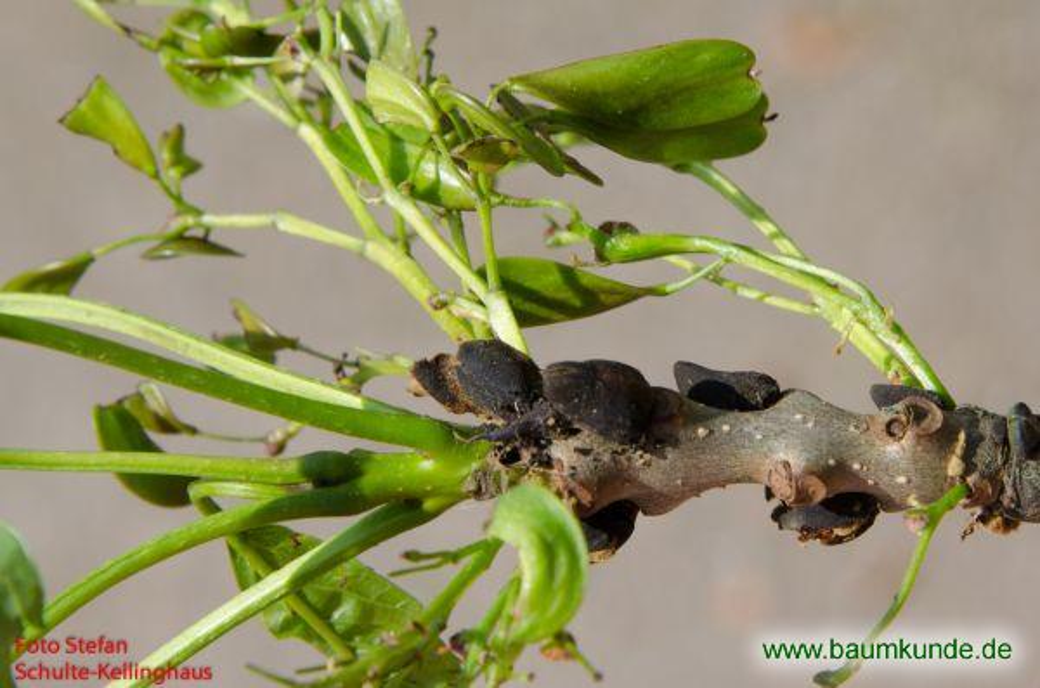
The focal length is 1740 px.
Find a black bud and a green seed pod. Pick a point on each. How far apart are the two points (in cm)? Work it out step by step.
Black bud: pixel (482, 380), depth: about 12.1 cm
Green seed pod: pixel (654, 85), depth: about 13.3 cm
Offset in the image plane: about 2.6 cm
Depth offset = 13.3 - 12.1 = 1.2 cm
Straight-line distance = sqrt(offset in the image plane^2 + depth offset^2) = sqrt(2.6^2 + 1.2^2) = 2.9 cm
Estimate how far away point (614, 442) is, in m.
0.123
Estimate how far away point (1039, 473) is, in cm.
12.8
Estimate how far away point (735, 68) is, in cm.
13.4
